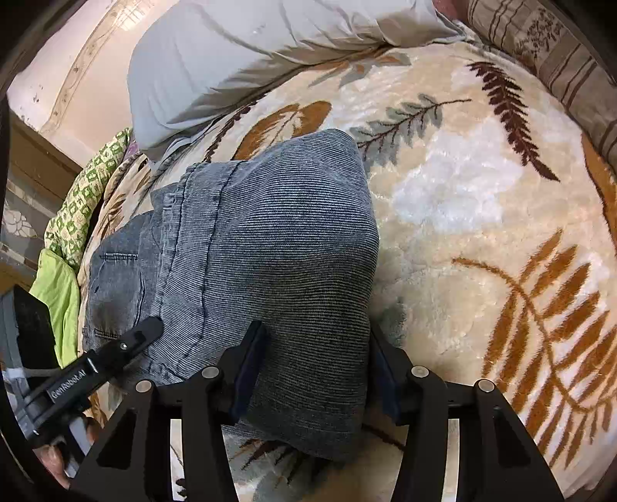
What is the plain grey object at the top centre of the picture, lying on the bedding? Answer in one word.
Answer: Pillow
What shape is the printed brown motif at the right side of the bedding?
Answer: It is shaped like a fern frond, with narrow leaflets along a curved stem.
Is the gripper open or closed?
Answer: It is open.
How far is pixel [235, 353] from me, looking through this camera in centimeters?
Answer: 9.5 cm
